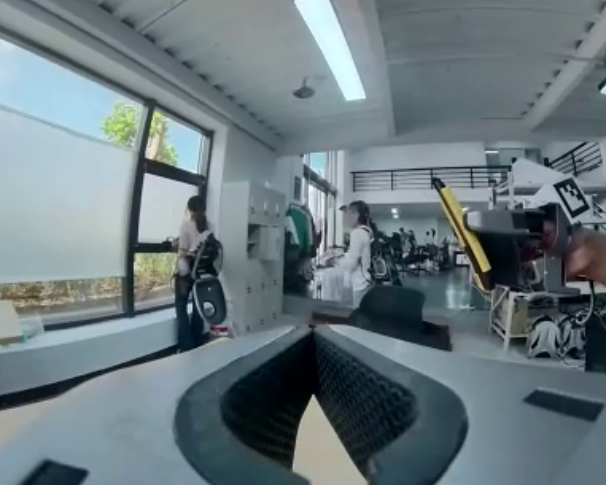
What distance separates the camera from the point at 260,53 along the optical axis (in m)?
1.861

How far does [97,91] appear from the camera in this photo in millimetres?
1598

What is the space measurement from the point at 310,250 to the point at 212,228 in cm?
200.5

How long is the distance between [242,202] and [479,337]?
3364mm

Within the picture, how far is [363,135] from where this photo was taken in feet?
10.916

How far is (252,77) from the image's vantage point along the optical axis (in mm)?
2230

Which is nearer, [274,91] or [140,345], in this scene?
[140,345]

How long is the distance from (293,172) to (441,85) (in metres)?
3.094

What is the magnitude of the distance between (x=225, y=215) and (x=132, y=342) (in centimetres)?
165.9

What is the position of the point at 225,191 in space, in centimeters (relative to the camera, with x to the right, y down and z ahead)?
(-94.3, -60.2, 281.6)

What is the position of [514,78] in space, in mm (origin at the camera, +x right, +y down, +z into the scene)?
(2240, -1651, 1701)

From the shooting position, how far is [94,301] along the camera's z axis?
1860mm

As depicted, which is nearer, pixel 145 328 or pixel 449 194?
pixel 449 194

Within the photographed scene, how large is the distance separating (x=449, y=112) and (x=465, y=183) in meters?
2.681

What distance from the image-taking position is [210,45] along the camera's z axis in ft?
5.619

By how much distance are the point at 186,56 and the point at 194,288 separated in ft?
7.423

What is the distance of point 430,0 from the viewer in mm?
1102

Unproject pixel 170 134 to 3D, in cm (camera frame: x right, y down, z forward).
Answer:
(-156.9, -124.1, 248.9)

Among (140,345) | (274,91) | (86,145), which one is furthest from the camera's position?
(274,91)

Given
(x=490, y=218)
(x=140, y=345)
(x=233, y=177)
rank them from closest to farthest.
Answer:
1. (x=490, y=218)
2. (x=140, y=345)
3. (x=233, y=177)

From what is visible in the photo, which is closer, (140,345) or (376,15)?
(376,15)

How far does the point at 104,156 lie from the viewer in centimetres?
181.3

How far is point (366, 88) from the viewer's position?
235.4 cm
